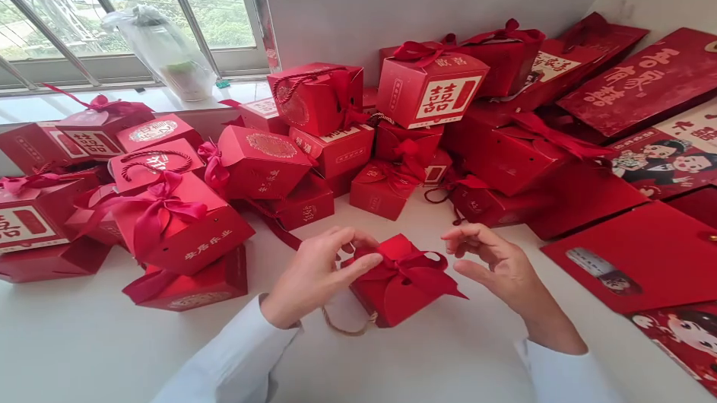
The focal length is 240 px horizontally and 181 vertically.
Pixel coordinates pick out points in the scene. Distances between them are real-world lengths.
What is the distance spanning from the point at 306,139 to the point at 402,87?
155mm

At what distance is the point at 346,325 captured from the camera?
329mm

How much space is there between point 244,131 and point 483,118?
0.34 meters

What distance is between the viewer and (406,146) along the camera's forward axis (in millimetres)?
328

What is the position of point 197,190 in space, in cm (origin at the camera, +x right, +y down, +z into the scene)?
(-17.2, -1.5, 24.0)

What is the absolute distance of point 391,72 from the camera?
29.2 cm

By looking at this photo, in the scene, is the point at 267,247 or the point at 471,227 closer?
the point at 471,227

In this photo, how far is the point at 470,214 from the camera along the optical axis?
439 mm

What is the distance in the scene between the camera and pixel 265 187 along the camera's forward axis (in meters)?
0.30

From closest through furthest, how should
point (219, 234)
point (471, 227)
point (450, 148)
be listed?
1. point (219, 234)
2. point (471, 227)
3. point (450, 148)

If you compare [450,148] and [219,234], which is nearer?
[219,234]

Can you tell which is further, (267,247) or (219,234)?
(267,247)

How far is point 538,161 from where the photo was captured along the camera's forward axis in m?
0.32

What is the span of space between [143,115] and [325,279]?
0.43 metres

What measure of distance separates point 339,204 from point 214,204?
25.4cm

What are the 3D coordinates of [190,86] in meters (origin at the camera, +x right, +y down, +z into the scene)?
(-0.304, -0.275, 0.370)

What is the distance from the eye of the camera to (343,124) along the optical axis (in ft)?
1.03

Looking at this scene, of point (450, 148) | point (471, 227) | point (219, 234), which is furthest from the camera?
point (450, 148)

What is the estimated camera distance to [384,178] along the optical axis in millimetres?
377

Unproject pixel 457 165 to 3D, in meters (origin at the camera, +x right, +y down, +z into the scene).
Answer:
(0.170, -0.085, 0.434)

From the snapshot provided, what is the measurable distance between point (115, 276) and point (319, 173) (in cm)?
36.8

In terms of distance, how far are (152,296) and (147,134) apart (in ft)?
0.91

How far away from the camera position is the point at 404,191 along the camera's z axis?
1.232ft
